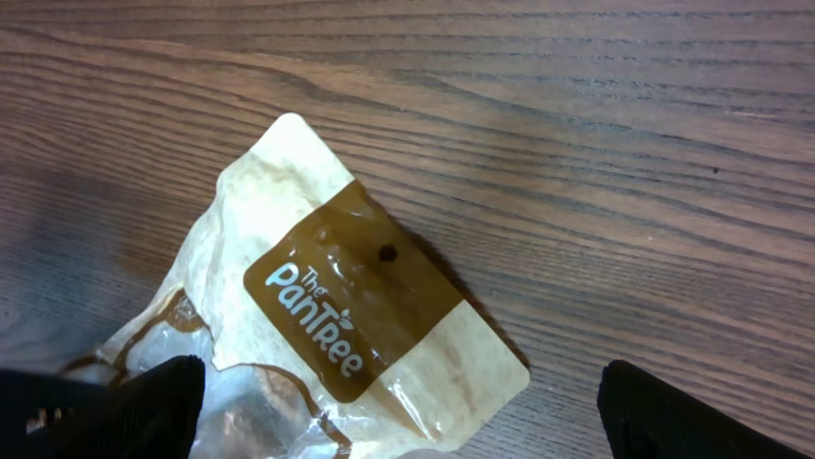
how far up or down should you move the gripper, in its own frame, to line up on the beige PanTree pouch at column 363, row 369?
Down by 5.4 cm
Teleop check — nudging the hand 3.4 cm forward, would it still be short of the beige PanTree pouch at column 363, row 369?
Yes
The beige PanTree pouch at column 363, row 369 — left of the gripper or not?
Yes
